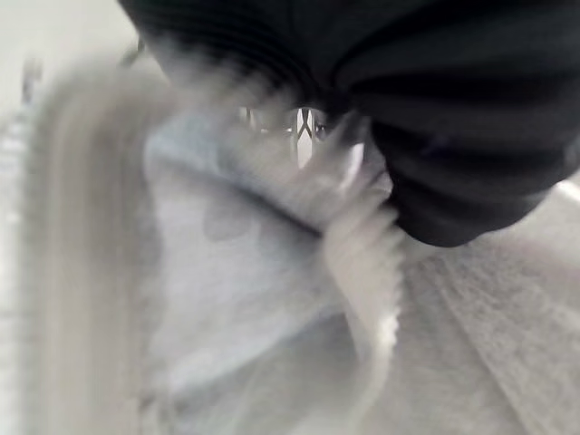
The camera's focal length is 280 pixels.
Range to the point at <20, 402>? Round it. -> 5 inches
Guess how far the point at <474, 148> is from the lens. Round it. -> 3 inches
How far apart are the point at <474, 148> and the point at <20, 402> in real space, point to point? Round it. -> 8 inches
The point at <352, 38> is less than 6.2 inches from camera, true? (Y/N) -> Y
